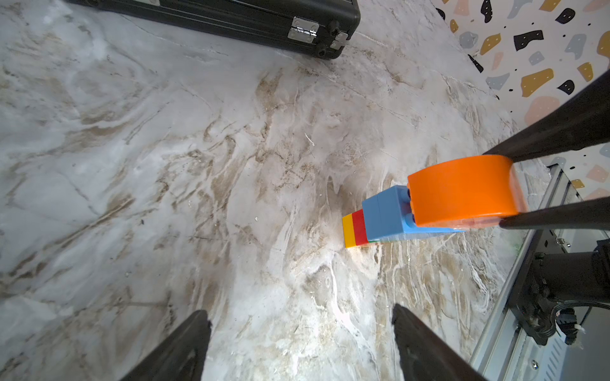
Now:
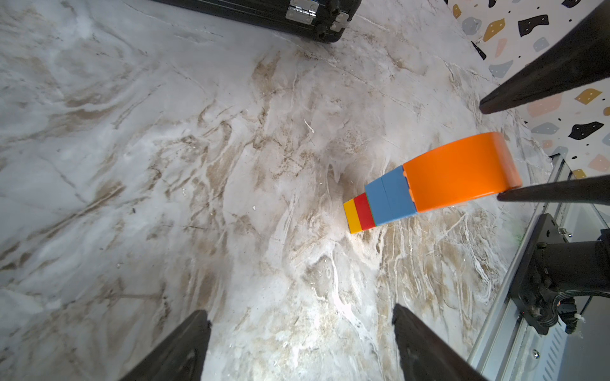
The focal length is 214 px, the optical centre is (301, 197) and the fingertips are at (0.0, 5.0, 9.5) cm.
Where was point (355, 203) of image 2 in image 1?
[352, 218]
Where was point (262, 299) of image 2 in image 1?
[263, 308]
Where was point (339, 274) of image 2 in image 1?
[338, 283]
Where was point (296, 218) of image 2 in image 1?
[296, 229]
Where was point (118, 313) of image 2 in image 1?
[125, 320]
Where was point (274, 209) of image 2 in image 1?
[275, 220]
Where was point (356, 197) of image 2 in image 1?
[354, 212]
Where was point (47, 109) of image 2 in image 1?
[64, 127]
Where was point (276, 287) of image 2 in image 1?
[276, 295]
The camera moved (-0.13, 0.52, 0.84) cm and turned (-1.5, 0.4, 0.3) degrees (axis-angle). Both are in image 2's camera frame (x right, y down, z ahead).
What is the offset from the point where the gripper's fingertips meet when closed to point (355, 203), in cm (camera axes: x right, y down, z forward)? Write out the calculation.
In image 1: (352, 218)
Lens distortion: small
With the camera's turn undone = (352, 218) rotated by (1.5, -0.4, -0.3) degrees = (350, 212)
Shift in y = 212 - 203 = 9 px, too small to triangulate
Depth ≈ 20.5 cm
Right of the camera = (x - centre x) × depth / focal length = (355 - 301) × 20.5 / 214 = 5.2 cm
Down from the camera = (y - centre y) × depth / focal length = (203 - 197) × 20.5 / 214 = 0.6 cm
Offset = (right, down, depth) - fingertips = (5.2, 0.6, 20.5) - (0.0, 5.0, 9.5) = (5.2, -4.4, 11.0) cm
Is that point where the fingertips would close? no
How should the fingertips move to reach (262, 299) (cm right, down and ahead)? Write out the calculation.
In image 1: (263, 308)
Lens distortion: small
With the camera's turn undone = (263, 308) rotated by (1.5, -0.4, -0.3) degrees = (263, 301)
Shift in y = 301 - 299 = 2 px, too small to triangulate
Depth ≈ 17.9 cm
Right of the camera ≈ -3.2 cm
Down from the camera ≈ 8.0 cm
Offset = (right, down, depth) - fingertips = (-3.2, 8.0, 17.9) - (0.0, 5.0, 9.5) = (-3.2, 3.0, 8.4) cm
Is that point where the fingertips would close? no
